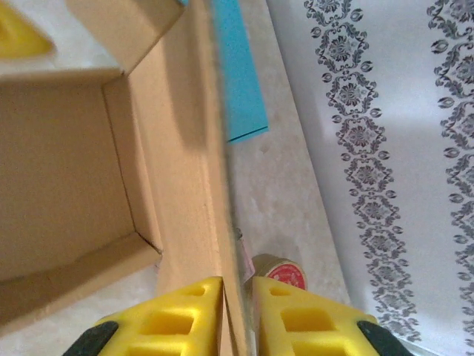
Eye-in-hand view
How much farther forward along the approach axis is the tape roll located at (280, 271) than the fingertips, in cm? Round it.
20 cm
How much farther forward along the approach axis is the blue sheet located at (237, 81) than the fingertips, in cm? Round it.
26 cm
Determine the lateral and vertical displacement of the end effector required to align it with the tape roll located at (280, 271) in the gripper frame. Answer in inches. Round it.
2 in right / 7 in down
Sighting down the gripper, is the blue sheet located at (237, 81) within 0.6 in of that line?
No
